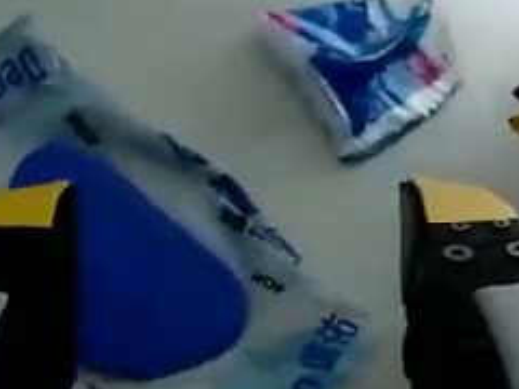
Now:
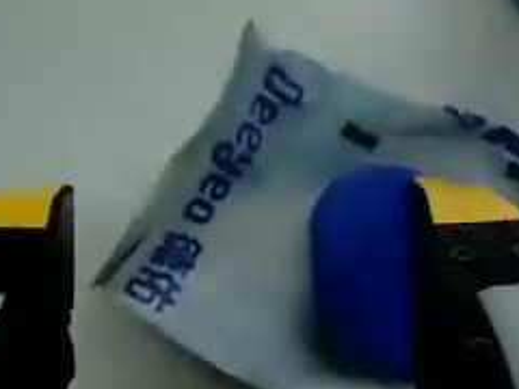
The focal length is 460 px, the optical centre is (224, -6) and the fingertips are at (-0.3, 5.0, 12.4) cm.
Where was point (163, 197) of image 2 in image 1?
out of view
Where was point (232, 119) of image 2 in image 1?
out of view
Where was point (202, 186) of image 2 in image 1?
out of view
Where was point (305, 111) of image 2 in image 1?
[44, 90]
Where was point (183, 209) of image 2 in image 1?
out of view
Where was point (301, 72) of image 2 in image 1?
[50, 62]
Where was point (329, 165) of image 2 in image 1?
[47, 137]
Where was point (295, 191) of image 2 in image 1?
[14, 144]
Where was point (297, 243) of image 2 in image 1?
[2, 181]
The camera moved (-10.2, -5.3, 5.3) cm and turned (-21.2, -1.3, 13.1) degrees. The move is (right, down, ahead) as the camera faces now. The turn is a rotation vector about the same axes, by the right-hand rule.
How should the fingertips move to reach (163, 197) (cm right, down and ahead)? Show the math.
Match in image 1: out of view, so can't triangulate
Depth ≈ 13.0 cm
Right of the camera ≈ -1.9 cm
Down from the camera ≈ 6.2 cm
From the fingertips = (right, down, depth) − fingertips = (-1.9, 6.2, 13.0) − (-0.3, 5.0, 12.4) = (-1.6, 1.2, 0.6) cm
Would the fingertips close on that exact spot? maybe
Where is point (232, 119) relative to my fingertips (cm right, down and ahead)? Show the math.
Match in image 1: out of view, so can't triangulate
Depth ≈ 13.6 cm
Right of the camera = (x − centre x) × depth / focal length = (232 − 224) × 13.6 / 460 = 0.2 cm
Down from the camera = (y − centre y) × depth / focal length = (119 − (-6)) × 13.6 / 460 = 3.7 cm
From the fingertips = (right, down, depth) − fingertips = (0.2, 3.7, 13.6) − (-0.3, 5.0, 12.4) = (0.5, -1.3, 1.2) cm
Would the fingertips close on that exact spot? maybe
